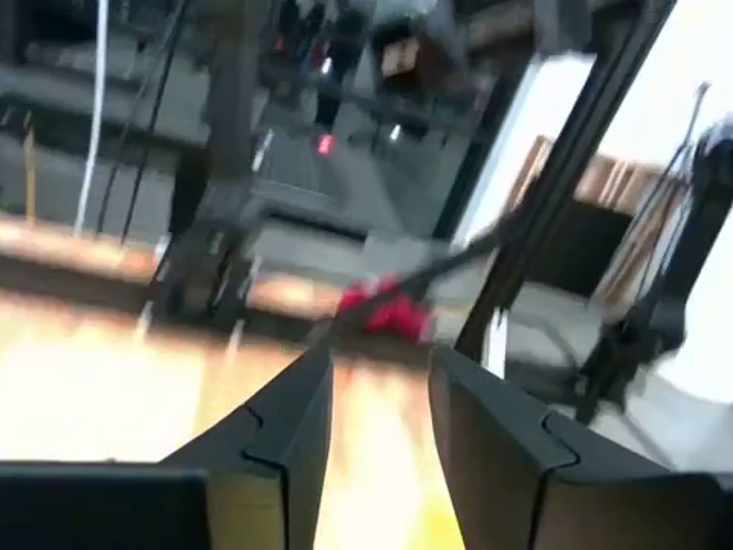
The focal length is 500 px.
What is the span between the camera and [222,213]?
536mm

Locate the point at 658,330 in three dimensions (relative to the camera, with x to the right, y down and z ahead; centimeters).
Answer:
(39.5, 7.6, 69.4)

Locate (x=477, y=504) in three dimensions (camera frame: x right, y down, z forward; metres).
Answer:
(0.018, 0.037, 0.080)

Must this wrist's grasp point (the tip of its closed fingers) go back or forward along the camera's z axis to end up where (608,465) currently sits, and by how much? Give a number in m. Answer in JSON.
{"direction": "back", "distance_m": 0.049}

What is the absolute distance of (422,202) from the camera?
11.425ft

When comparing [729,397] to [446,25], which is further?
[729,397]

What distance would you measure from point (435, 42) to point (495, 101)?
305.2 centimetres

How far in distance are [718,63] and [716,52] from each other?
0.068m

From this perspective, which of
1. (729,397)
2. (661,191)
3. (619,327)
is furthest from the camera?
(661,191)

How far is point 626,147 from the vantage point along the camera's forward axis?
3.456 m

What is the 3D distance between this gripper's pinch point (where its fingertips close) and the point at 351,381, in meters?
0.527

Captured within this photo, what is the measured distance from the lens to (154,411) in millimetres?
469

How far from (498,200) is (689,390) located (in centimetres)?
168.8

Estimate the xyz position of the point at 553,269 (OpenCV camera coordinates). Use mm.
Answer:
(1346, -36, 3675)

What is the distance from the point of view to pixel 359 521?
0.442m

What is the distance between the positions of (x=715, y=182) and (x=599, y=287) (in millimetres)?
3461

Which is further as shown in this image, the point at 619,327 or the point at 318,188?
the point at 318,188

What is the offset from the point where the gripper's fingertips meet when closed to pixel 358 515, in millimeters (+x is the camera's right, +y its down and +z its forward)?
(-11, 199, 337)

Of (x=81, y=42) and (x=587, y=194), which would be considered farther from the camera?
(x=587, y=194)

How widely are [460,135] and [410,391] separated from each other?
288.8 centimetres

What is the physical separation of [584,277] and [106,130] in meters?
3.564

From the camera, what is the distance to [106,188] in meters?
0.849

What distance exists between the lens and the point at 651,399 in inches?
111.77

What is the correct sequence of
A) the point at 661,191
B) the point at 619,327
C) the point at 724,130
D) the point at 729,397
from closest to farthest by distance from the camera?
1. the point at 724,130
2. the point at 619,327
3. the point at 729,397
4. the point at 661,191

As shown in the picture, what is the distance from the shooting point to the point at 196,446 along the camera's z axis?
0.061 m

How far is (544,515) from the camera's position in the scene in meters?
0.060

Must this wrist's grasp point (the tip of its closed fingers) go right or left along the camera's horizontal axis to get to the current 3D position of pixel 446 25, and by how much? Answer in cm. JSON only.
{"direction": "right", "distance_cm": 5.5}
